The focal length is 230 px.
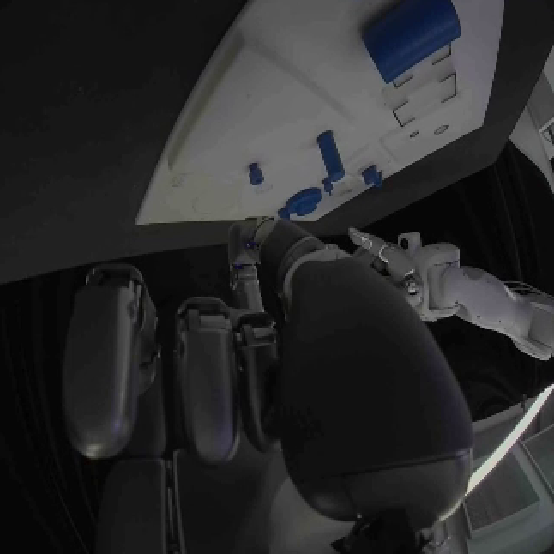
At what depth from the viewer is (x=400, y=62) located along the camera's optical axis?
10.3cm

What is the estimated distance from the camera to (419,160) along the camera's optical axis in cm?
35.5

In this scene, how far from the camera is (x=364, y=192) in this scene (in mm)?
439

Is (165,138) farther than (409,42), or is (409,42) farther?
(165,138)

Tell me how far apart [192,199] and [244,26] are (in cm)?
17.0

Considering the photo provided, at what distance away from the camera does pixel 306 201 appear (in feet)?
1.122

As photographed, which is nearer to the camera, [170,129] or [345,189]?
[170,129]

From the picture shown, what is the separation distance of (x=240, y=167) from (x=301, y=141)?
57 millimetres

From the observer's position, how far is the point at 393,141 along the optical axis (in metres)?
0.260

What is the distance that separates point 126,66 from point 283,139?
0.128 metres

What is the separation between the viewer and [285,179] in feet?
0.885

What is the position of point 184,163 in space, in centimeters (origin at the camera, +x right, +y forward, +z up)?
(-7.1, 16.2, 6.9)

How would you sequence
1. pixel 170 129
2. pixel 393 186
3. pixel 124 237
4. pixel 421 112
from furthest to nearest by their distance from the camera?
1. pixel 393 186
2. pixel 124 237
3. pixel 421 112
4. pixel 170 129

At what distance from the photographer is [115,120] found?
0.120m

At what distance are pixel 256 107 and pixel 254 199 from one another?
0.164m

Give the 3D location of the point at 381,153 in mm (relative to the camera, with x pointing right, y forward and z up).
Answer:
(143, 285, 138)

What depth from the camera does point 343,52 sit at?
0.126 meters

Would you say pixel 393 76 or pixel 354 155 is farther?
pixel 354 155

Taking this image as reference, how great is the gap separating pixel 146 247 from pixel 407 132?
0.372 metres

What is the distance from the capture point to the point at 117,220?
0.218m

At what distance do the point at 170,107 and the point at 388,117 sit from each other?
0.694 feet

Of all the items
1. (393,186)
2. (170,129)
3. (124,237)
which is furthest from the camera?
(393,186)

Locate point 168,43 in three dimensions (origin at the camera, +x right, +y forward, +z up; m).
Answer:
(-0.059, 0.093, 0.100)
